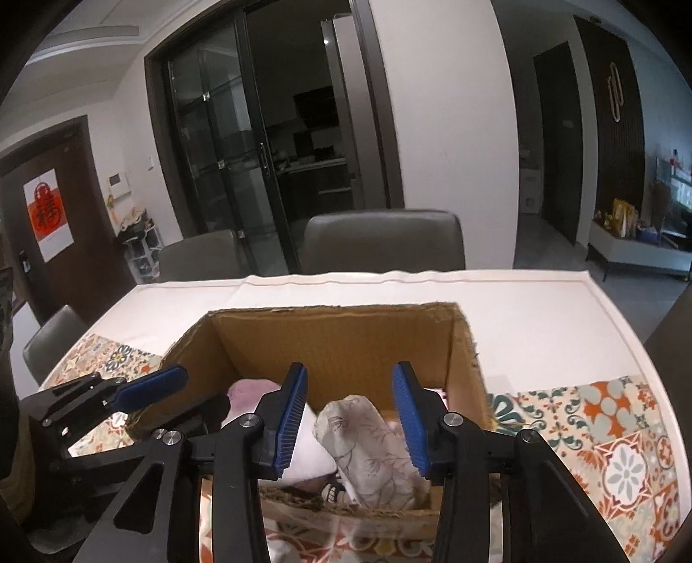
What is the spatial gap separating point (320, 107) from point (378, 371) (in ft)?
11.41

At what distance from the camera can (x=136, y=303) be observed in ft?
2.23

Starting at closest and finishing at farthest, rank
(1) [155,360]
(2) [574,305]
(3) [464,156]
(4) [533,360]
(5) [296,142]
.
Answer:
(4) [533,360] → (2) [574,305] → (1) [155,360] → (3) [464,156] → (5) [296,142]

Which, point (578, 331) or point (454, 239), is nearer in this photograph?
point (578, 331)

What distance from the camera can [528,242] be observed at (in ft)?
6.88

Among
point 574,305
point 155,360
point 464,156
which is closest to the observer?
point 574,305

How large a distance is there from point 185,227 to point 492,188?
1.97 meters

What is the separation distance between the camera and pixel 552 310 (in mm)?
351

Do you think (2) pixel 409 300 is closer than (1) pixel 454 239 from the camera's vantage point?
Yes

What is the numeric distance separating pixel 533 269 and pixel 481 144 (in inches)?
48.24

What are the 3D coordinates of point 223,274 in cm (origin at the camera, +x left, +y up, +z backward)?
(34.6, 2.2, -70.2)

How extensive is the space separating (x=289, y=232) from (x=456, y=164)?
3.471 feet

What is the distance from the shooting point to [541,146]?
7.445ft

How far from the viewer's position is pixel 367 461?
120mm

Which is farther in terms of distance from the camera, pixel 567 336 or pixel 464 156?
pixel 464 156

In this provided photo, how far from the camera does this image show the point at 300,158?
3.35 metres

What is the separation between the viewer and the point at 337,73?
1.17 metres

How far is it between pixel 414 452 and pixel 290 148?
379.3 cm

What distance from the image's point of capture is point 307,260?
63.0cm

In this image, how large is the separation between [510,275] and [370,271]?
0.979 ft

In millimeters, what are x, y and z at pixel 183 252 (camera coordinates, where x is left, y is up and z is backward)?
(513, 98, -736)

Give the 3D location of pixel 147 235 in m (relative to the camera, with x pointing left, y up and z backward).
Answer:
(1.526, 0.378, -1.633)

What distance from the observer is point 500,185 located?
3.501ft
